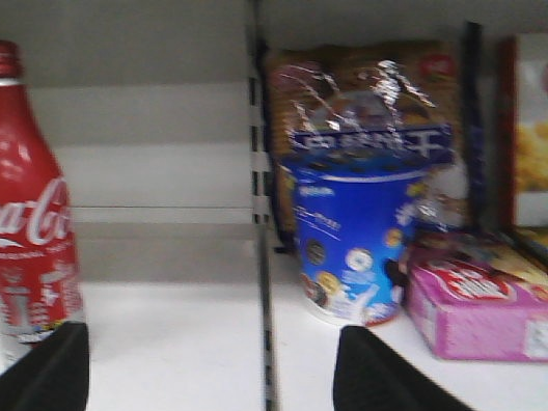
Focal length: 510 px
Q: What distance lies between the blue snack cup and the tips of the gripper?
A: 22.7 centimeters.
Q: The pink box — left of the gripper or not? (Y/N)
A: N.
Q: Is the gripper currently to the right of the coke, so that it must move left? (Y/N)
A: Y.
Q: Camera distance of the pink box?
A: 30.0 centimeters.
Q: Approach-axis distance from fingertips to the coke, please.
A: 15.6 centimeters.
